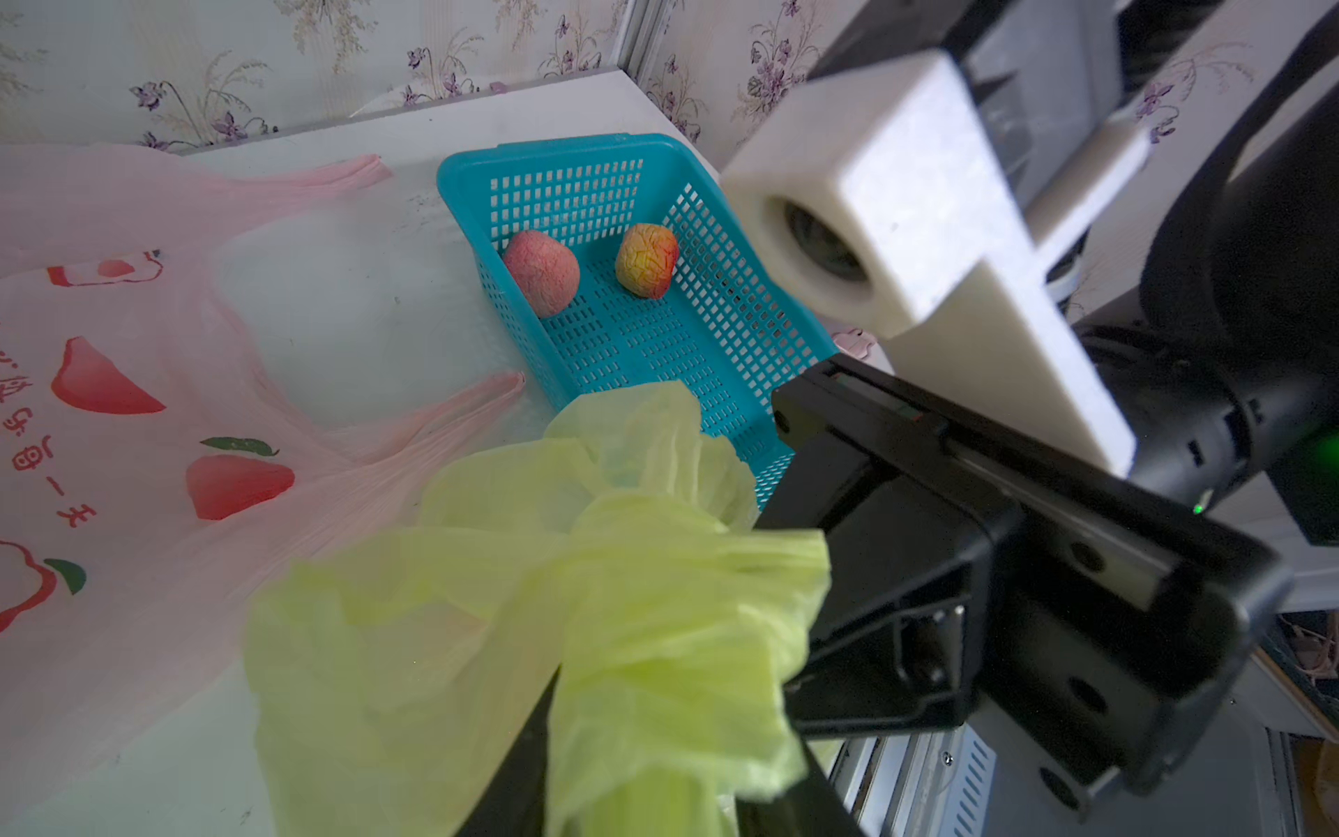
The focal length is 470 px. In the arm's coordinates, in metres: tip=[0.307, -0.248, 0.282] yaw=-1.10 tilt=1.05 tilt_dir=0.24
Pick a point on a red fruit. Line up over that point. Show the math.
Red fruit: pixel (230, 483)
Where the gripper would land: (512, 700)
Gap right in the picture: about -0.193 m
Gap up in the picture: about 0.112 m
Picture right, in the arm's axes = (cos(yaw), sin(yaw)) = (cos(-1.10), sin(-1.10)) = (0.454, -0.891)
Picture up, in the arm's axes = (-sin(yaw), cos(yaw)) = (0.891, 0.454)
Move = gap right * picture right + gap up * picture up = -0.193 * (0.454, -0.891) + 0.112 * (0.891, 0.454) = (0.012, 0.223) m
Target = tip + move = (0.307, -0.248) + (0.012, 0.223) = (0.319, -0.025) m
Length of the move = sqrt(0.012^2 + 0.223^2) = 0.223 m
Lined up before moving (within 0.02 m)? 0.223 >= 0.02, so no
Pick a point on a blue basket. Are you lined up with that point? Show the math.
Blue basket: pixel (727, 335)
Where the gripper would land: (512, 700)
Gap right in the picture: about 0.176 m
Gap up in the picture: about 0.323 m
Picture right, in the arm's axes = (cos(yaw), sin(yaw)) = (cos(-1.10), sin(-1.10)) = (0.454, -0.891)
Picture up, in the arm's axes = (-sin(yaw), cos(yaw)) = (0.891, 0.454)
Move = gap right * picture right + gap up * picture up = 0.176 * (0.454, -0.891) + 0.323 * (0.891, 0.454) = (0.368, -0.010) m
Target = tip + move = (0.307, -0.248) + (0.368, -0.010) = (0.675, -0.258) m
Length of the move = sqrt(0.368^2 + (-0.010)^2) = 0.368 m
Lined up (within 0.02 m)? 0.368 >= 0.02, so no
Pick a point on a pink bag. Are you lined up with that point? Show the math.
Pink bag: pixel (169, 483)
Where the gripper would land: (512, 700)
Gap right in the picture: about -0.222 m
Gap up in the picture: about 0.107 m
Picture right, in the arm's axes = (cos(yaw), sin(yaw)) = (cos(-1.10), sin(-1.10)) = (0.454, -0.891)
Picture up, in the arm's axes = (-sin(yaw), cos(yaw)) = (0.891, 0.454)
Move = gap right * picture right + gap up * picture up = -0.222 * (0.454, -0.891) + 0.107 * (0.891, 0.454) = (-0.005, 0.246) m
Target = tip + move = (0.307, -0.248) + (-0.005, 0.246) = (0.302, -0.002) m
Length of the move = sqrt((-0.005)^2 + 0.246^2) = 0.246 m
Lined up (within 0.02 m)? 0.246 >= 0.02, so no
